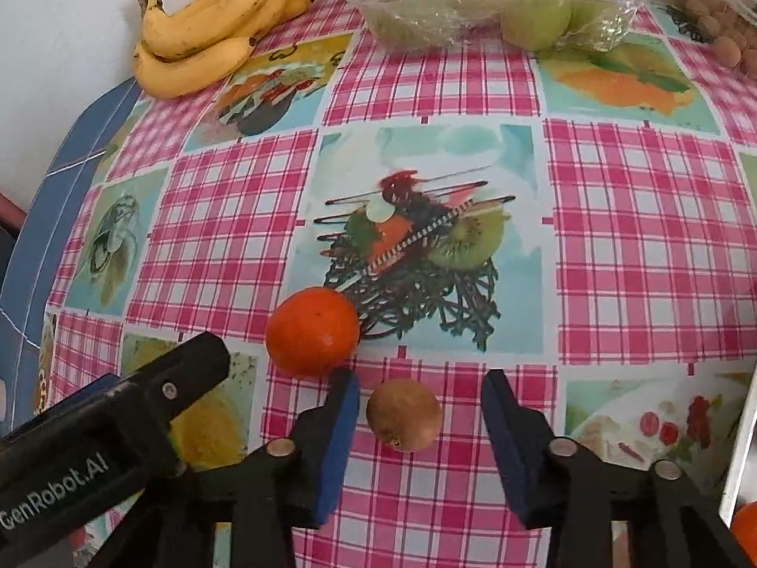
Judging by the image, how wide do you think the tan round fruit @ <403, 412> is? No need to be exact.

3 centimetres

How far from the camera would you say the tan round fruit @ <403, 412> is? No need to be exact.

11 centimetres

